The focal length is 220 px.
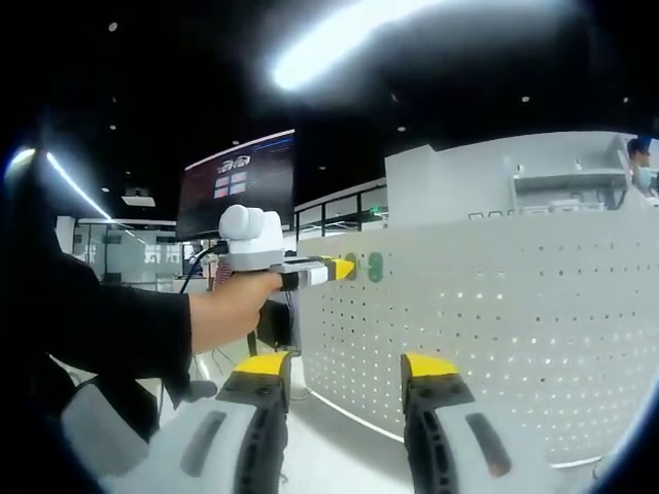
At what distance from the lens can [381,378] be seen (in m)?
0.310

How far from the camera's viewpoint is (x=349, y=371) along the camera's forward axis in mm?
361

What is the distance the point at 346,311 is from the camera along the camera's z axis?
1.209ft

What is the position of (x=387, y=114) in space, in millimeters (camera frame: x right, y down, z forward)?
(527, -1608, 2136)

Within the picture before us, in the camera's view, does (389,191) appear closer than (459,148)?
No

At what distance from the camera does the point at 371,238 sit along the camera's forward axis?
13.07 inches

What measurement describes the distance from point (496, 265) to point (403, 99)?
7.769 ft

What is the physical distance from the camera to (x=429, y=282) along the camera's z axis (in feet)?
0.864

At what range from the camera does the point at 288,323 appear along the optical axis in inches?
99.67

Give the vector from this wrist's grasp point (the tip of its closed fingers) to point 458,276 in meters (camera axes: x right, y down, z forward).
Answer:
(0.129, -0.027, 0.108)

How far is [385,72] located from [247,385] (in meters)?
2.331

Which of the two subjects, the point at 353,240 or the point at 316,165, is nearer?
the point at 353,240

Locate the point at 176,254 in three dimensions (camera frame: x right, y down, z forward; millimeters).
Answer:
(-4415, 58, 4575)

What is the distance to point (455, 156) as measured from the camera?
2379mm

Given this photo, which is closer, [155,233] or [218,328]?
[218,328]

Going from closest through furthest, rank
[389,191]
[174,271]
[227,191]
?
1. [227,191]
2. [389,191]
3. [174,271]

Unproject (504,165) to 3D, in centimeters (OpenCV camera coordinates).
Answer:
(195.2, -105.7, 194.1)

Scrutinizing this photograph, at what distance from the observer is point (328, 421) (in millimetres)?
342

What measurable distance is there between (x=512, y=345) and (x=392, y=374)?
0.186 m

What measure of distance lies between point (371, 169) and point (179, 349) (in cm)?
363.0

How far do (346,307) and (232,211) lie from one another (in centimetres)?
24.5

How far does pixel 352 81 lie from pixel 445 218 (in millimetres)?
1912

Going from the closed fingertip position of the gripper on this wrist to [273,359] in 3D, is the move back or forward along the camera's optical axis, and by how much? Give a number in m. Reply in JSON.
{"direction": "back", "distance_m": 0.028}

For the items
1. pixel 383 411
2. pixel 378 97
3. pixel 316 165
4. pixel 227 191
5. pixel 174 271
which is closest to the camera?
pixel 383 411

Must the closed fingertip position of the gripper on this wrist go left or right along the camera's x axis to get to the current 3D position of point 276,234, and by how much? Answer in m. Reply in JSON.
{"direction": "left", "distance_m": 0.088}

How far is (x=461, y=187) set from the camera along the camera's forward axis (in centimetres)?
235.0

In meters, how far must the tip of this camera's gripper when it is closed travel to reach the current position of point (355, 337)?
0.241
